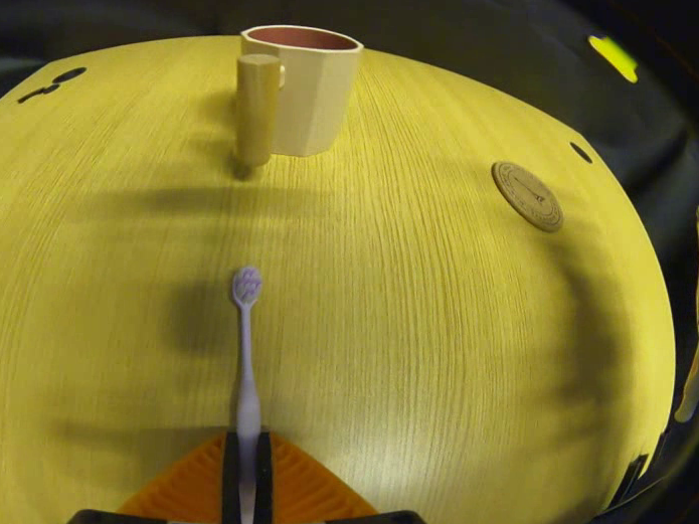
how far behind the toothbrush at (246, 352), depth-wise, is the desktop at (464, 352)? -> 4.0cm.
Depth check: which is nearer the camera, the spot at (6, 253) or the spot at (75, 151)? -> The spot at (6, 253).
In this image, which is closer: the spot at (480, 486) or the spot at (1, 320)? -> The spot at (1, 320).
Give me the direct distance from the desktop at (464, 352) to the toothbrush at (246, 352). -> 12.6cm.
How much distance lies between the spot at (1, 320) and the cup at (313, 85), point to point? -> 24.2cm.
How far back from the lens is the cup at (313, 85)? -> 16.1cm.
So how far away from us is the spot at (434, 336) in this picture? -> 17.9cm.
